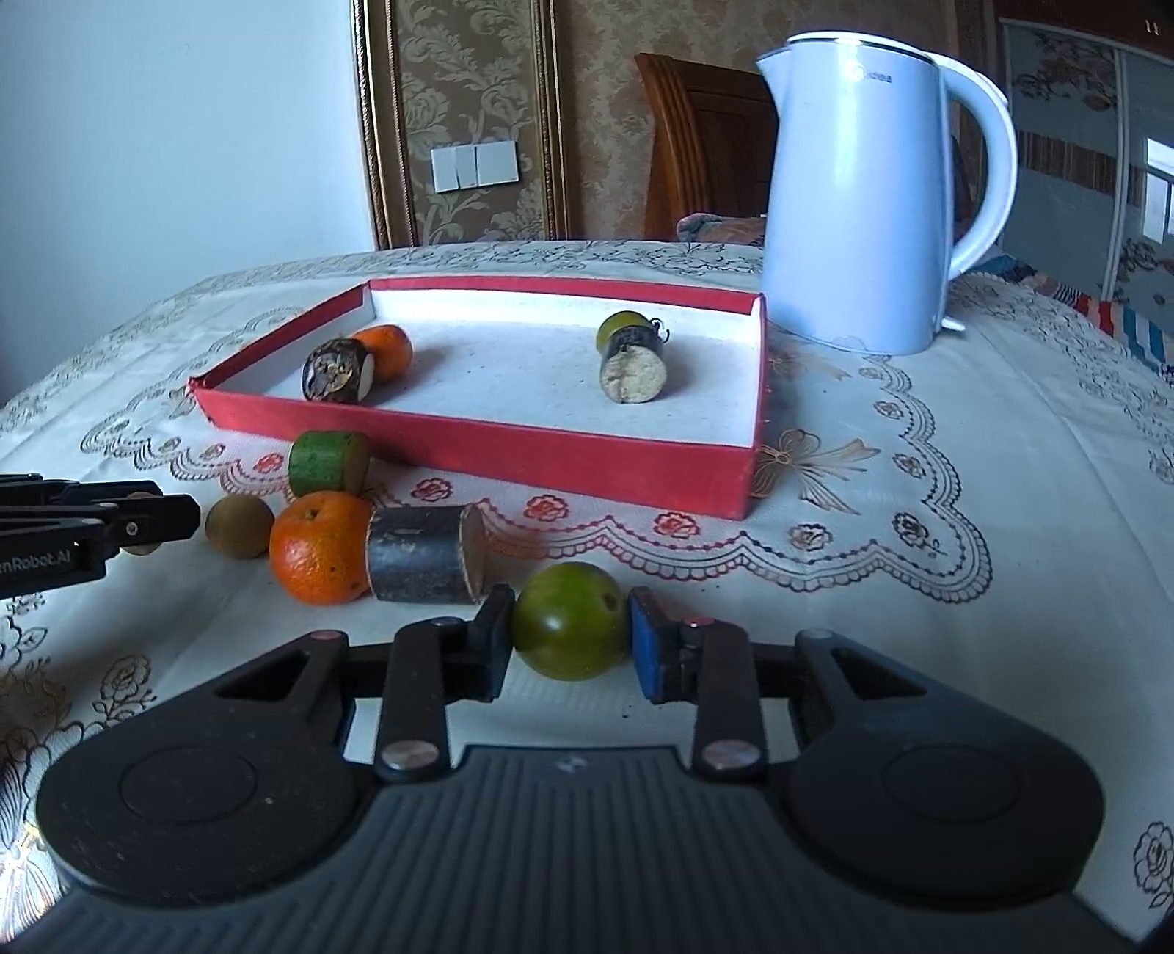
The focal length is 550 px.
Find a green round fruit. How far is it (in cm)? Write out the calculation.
Position in the image: (571, 621)
Opposite edges: (570, 561), (570, 680)
Size in pixels = 680 - 561 = 119 px
True size: about 2.9 cm
Depth = focal length * true size / size in pixels = 550 * 2.9 / 119 = 13.4 cm
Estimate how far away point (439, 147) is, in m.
0.90
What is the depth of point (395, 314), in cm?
42.5
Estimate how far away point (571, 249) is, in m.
0.61
